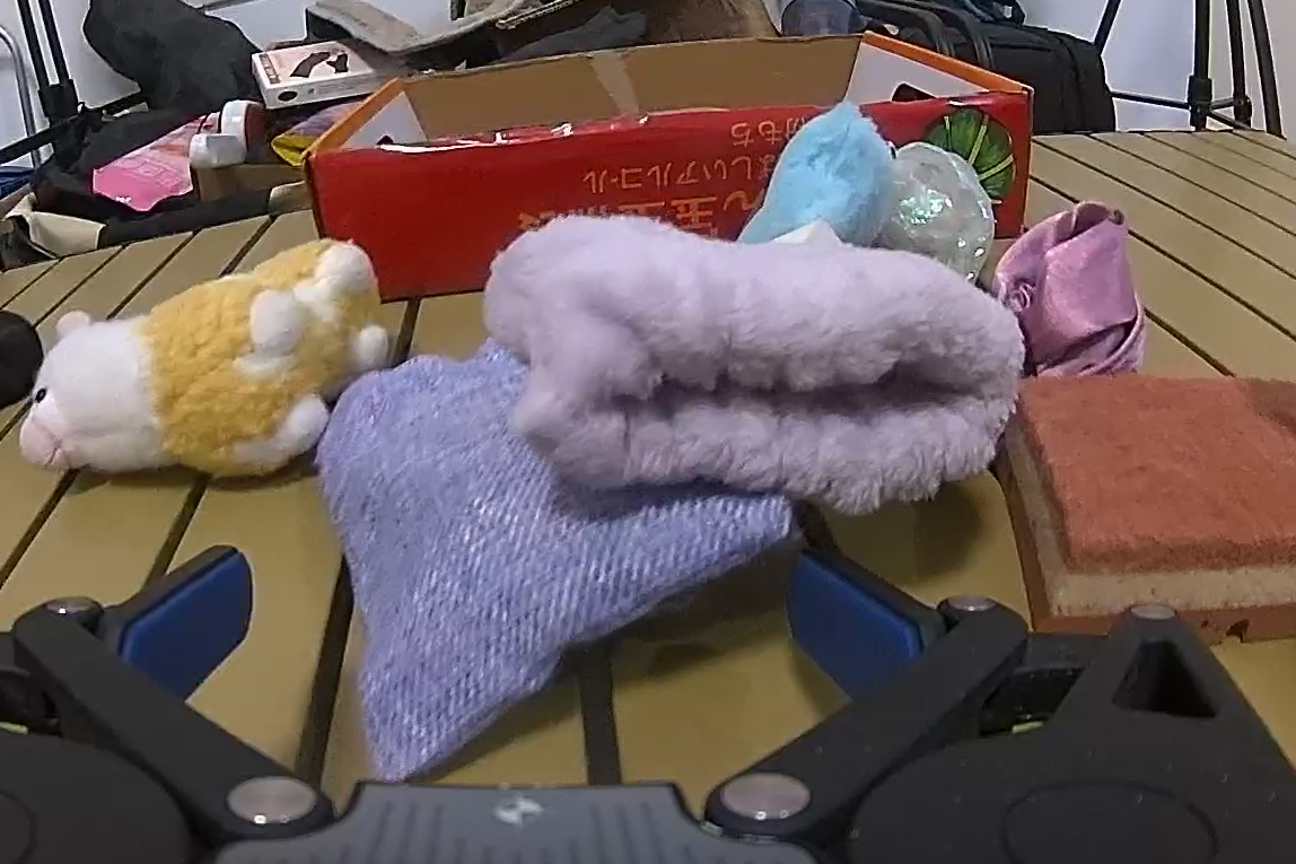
- To nest the plush toy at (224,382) onto the purple pouch, which horizontal direction must the plush toy move as the camera sees it: left or right?
- right
- Does nudging the plush toy on its left side, as the camera sees it, move it closer or farther, relative to the purple pouch?
- closer
